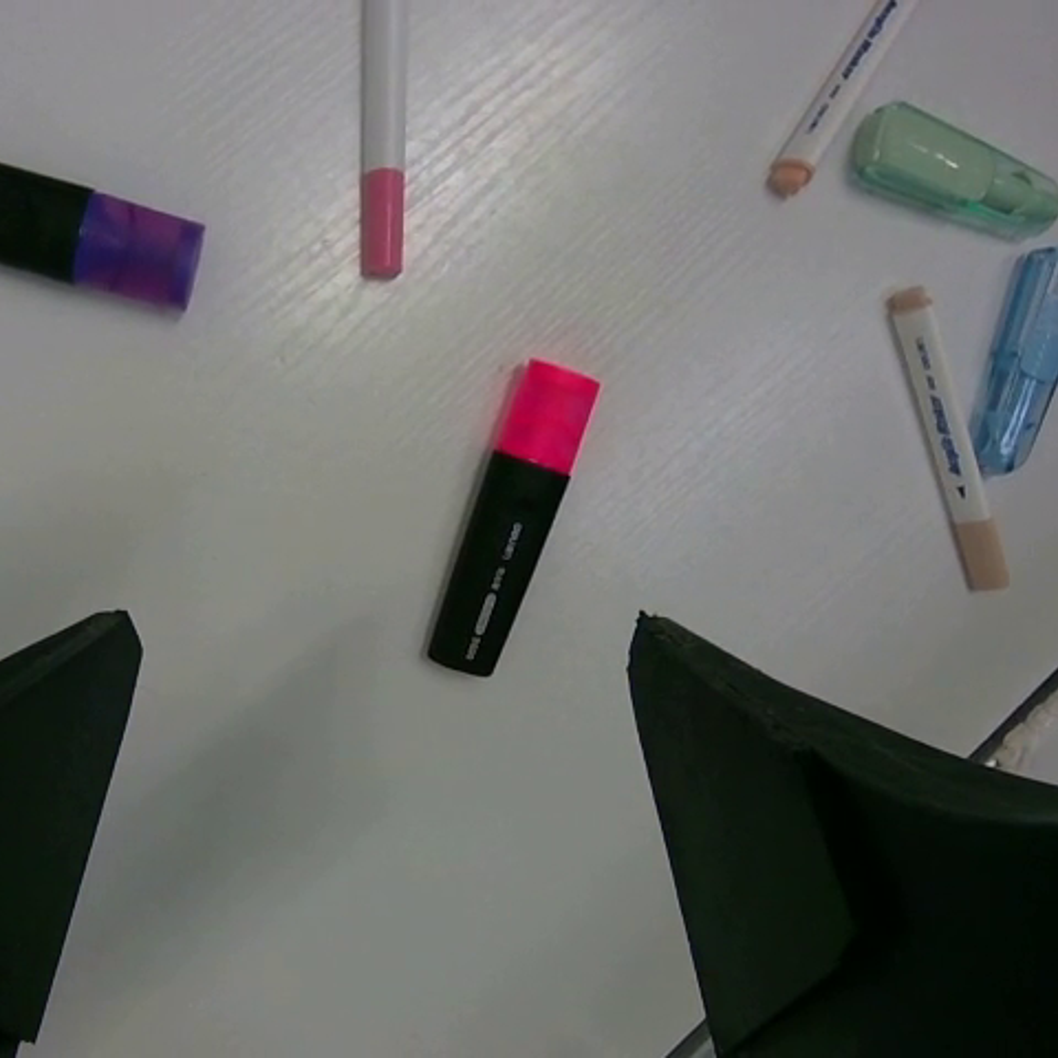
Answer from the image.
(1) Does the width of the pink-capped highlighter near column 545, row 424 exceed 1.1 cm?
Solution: yes
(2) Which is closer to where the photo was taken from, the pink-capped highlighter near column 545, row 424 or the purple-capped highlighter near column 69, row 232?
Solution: the purple-capped highlighter
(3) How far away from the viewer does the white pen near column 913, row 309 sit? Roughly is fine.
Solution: 31 cm
